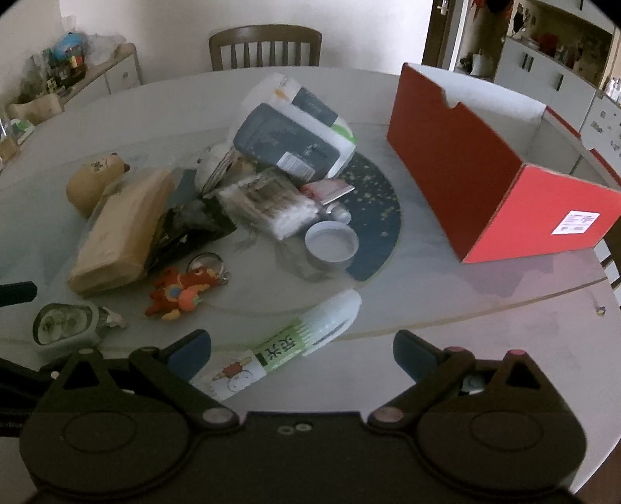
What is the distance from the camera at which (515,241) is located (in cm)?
20.4

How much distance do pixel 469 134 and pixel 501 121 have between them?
23.0 centimetres

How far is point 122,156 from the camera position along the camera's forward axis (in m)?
0.311

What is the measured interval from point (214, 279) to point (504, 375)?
179 millimetres

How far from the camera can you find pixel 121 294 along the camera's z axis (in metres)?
0.194

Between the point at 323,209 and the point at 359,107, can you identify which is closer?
the point at 323,209

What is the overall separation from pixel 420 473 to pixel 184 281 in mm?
184

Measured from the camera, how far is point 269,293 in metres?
0.202

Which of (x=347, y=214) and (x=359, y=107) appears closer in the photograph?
(x=347, y=214)

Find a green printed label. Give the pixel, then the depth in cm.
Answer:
(287, 347), 15.7 cm

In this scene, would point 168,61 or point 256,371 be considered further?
point 168,61

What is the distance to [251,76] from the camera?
47.2 centimetres

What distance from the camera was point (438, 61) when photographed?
7.402 ft

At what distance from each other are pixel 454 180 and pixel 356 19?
115.5 centimetres

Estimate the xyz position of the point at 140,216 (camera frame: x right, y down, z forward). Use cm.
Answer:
(-11.7, -3.5, 18.1)

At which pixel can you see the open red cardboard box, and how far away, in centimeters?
[493,175], 16.8 centimeters

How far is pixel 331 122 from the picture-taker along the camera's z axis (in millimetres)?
249

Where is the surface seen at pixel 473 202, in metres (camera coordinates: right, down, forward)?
(0.133, -0.049, 0.196)

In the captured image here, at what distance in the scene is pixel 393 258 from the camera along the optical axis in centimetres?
22.6
